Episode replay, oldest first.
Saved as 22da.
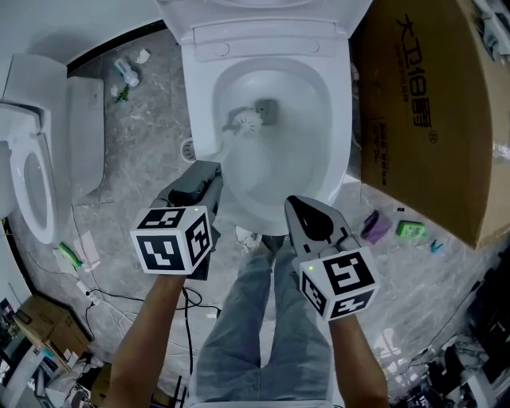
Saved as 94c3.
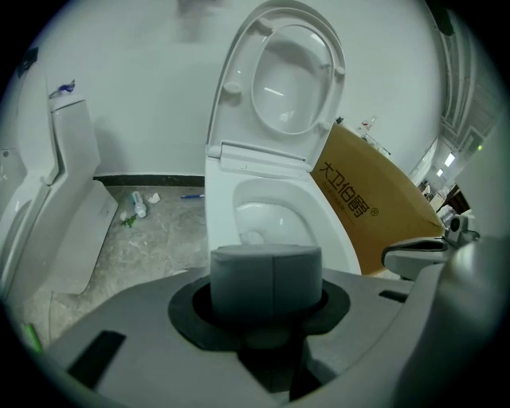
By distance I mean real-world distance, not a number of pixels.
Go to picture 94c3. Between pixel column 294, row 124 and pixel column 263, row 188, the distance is 24.2 centimeters.
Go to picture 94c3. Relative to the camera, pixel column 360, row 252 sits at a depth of 41.9 centimeters.
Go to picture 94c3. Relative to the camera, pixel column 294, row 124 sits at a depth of 34.9 centimeters.
